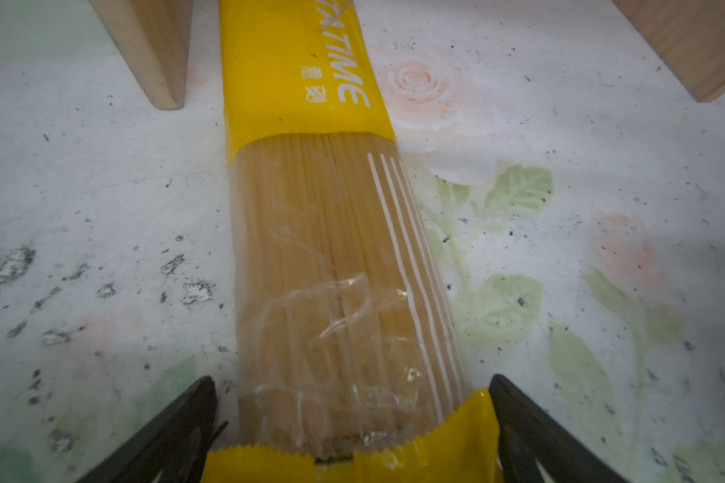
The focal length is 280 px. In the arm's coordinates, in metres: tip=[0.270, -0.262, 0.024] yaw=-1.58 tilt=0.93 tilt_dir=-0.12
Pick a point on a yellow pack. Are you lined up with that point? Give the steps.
Yellow pack: at (298, 72)
Spot straight below the gripper: (350, 396)
Error right in the picture ≈ -0.027 m
Error up in the picture ≈ 0.120 m
Picture right, in the arm's axes = (cos(yaw), sin(yaw)) = (cos(-1.58), sin(-1.58)) = (-0.009, -1.000)
Picture up, in the arm's axes = (-sin(yaw), cos(yaw)) = (1.000, -0.009)
Move = error right · picture right + error up · picture up = -0.027 · (-0.009, -1.000) + 0.120 · (1.000, -0.009) = (0.120, 0.026) m
Goal = tip + move = (0.270, -0.262) + (0.120, 0.026) = (0.390, -0.236) m
Length of the move = √(0.120² + 0.026²) = 0.123 m
Lined up (within 0.02 m)? 0.123 ≥ 0.02, so no
